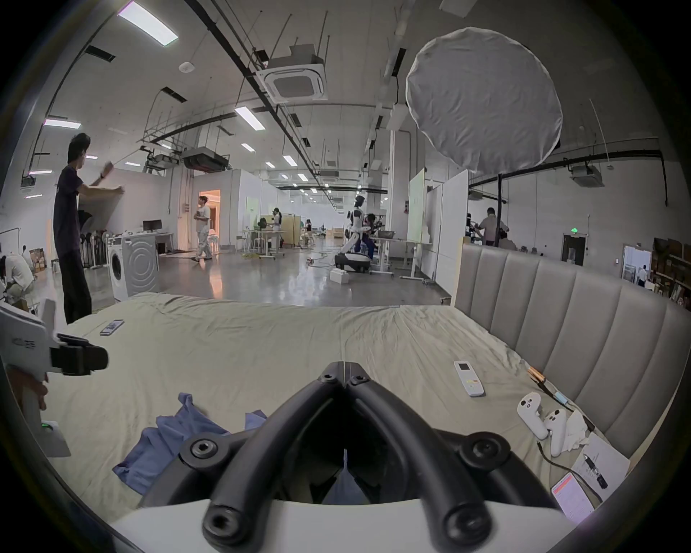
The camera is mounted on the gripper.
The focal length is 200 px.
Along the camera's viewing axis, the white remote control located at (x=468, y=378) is 0.44 meters out.
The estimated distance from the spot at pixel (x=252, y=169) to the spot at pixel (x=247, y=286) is 6.08 meters.
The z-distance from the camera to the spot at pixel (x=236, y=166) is 6.38 meters.
